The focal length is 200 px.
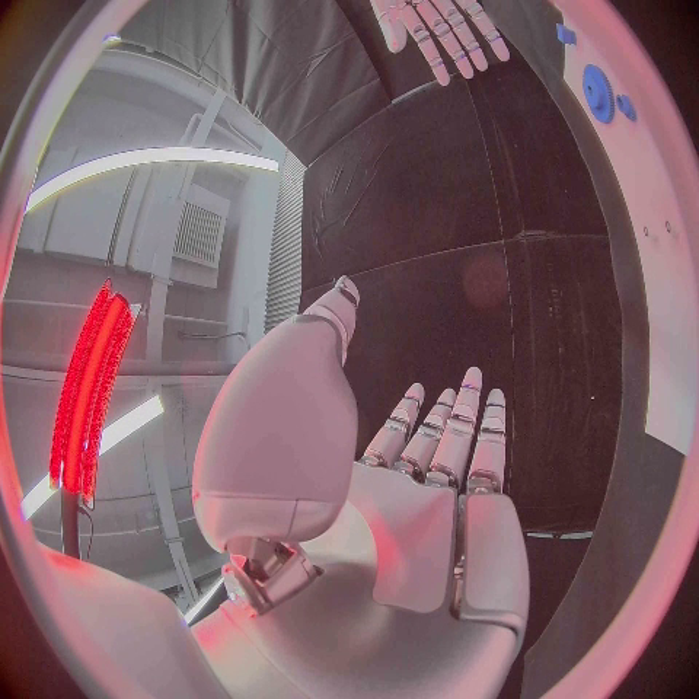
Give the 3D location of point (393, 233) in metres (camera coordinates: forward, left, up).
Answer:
(0.735, -0.169, 0.384)

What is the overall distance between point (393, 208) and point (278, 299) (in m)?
0.922

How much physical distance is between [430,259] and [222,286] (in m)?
1.900

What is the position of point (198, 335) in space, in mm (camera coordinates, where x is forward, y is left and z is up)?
(1517, 1441, 119)

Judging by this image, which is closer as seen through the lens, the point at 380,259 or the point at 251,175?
the point at 380,259

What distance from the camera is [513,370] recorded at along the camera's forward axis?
0.467m

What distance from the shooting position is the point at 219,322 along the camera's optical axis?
165.9cm

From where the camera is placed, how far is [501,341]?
49.7 centimetres

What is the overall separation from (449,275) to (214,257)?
6.514 ft

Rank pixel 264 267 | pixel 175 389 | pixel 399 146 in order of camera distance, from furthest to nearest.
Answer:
1. pixel 264 267
2. pixel 175 389
3. pixel 399 146

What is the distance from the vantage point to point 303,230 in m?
1.128

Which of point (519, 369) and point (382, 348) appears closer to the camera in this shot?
point (519, 369)

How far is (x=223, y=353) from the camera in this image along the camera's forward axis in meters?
1.653

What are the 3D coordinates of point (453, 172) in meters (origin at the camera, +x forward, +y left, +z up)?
(0.566, -0.381, 0.540)

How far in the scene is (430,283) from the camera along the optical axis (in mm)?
640

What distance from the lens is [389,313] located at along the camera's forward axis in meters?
0.734

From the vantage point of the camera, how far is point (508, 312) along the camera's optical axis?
482 millimetres

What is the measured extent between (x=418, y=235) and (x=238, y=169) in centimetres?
203.4

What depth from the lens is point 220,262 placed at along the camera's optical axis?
1.639 m

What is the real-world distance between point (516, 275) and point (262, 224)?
1.838 m

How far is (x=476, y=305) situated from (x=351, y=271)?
54.5 cm

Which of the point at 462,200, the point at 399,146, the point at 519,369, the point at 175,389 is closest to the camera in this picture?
the point at 519,369

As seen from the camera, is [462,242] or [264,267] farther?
[264,267]
